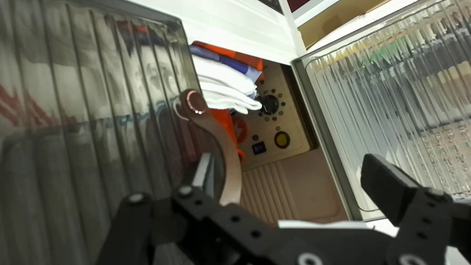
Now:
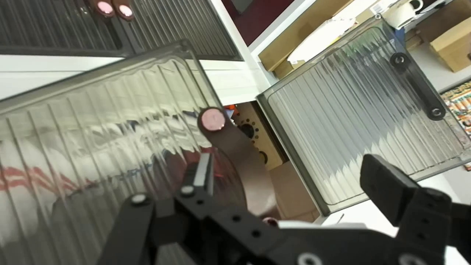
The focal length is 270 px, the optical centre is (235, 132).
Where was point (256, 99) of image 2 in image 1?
[291, 64]
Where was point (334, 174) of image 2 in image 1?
hidden
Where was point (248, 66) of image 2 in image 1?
[288, 23]
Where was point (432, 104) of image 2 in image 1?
out of view
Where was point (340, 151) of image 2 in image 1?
[391, 146]
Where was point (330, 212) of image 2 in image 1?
[363, 219]
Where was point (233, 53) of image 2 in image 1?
[274, 2]
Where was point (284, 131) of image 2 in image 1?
[320, 110]
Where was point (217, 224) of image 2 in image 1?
on the gripper
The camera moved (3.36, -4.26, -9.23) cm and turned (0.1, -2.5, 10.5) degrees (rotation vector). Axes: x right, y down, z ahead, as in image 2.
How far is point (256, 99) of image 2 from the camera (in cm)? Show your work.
Same point in image 1: (291, 64)
Lens distortion: small
With the camera's turn undone = (291, 64) rotated by (-0.1, 2.5, -10.5) degrees = (290, 54)
Disparity in y = 54 - 99 = -45 px
Pixels from centre = 54 - 132 = -78 px
Depth = (focal length × move down - pixels from centre × move ahead) / disparity = (270 × (-4.26) - (-78) × (-9.23)) / (-45) = (-1150.2 - 719.94) / (-45) = -1870.14 / (-45) = 41.6 cm
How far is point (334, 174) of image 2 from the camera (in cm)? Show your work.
Same point in image 1: hidden, so can't triangulate
Estimated depth ≈ 37.9 cm
